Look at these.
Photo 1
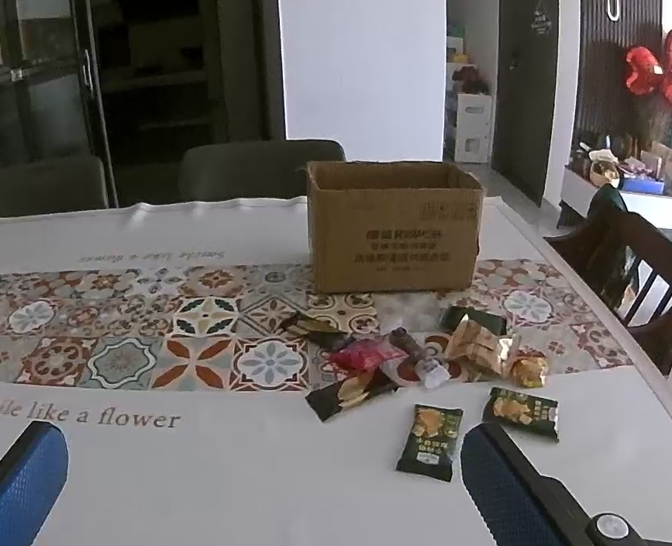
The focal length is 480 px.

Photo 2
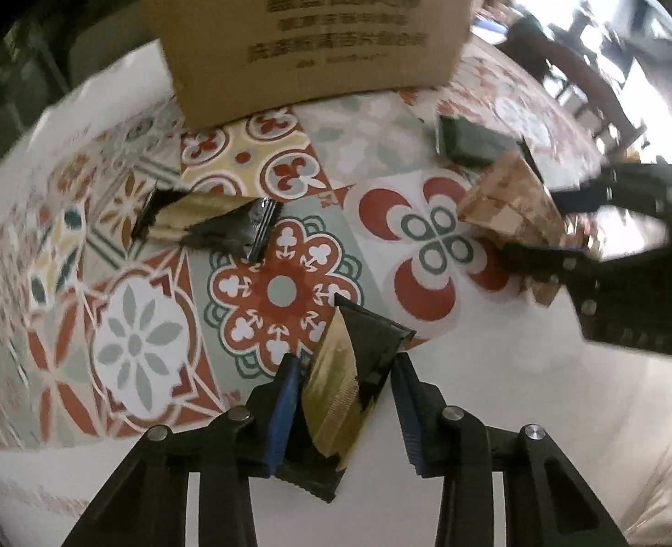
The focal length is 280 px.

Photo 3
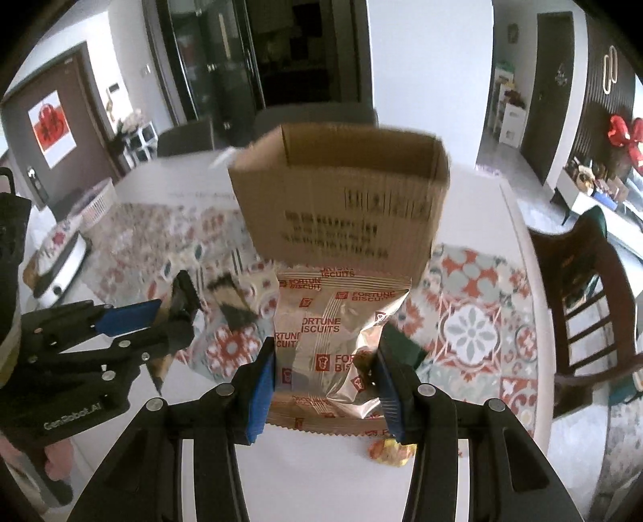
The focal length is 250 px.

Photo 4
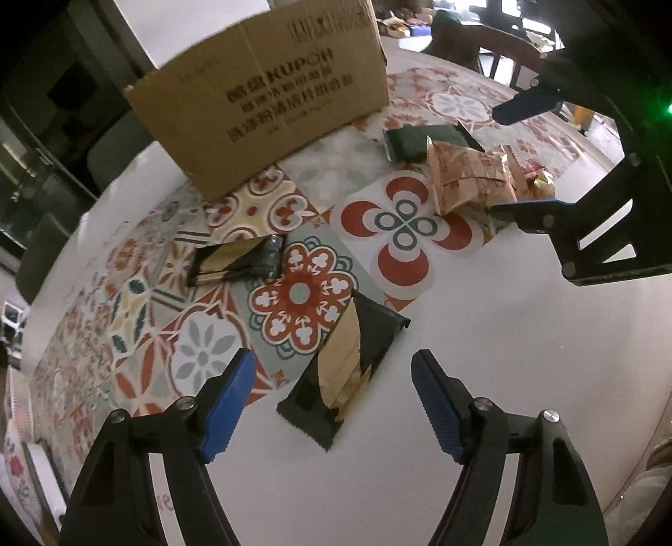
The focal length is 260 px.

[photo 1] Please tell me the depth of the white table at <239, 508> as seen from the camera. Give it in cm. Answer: 36.0 cm
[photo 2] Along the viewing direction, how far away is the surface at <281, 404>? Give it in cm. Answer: 8.5 cm
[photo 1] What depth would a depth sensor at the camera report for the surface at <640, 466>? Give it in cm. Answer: 39.1 cm
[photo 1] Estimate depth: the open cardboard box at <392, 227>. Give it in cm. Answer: 61.6 cm
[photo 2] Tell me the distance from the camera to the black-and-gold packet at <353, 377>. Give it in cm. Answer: 11.0 cm
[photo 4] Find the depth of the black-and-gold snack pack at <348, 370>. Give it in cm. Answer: 13.6 cm
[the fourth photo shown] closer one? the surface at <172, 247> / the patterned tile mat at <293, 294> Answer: the patterned tile mat at <293, 294>
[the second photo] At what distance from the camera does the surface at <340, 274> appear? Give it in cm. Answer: 14.1 cm
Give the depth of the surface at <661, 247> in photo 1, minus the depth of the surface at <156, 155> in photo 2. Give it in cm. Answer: 55.2 cm
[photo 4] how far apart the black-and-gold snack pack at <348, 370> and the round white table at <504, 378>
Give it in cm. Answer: 9.5 cm
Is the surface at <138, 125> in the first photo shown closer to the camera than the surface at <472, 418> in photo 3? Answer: nope
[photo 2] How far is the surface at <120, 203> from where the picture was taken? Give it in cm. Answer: 15.7 cm
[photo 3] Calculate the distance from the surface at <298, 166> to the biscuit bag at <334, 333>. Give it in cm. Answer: 34.2 cm
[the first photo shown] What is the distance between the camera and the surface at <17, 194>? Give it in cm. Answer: 95.4 cm
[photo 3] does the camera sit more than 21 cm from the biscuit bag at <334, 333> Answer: nope
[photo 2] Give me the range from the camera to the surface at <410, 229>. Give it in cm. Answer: 15.3 cm
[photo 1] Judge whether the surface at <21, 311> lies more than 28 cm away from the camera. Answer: yep
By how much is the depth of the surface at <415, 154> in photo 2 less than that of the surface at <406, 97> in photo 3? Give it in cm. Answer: 77.5 cm
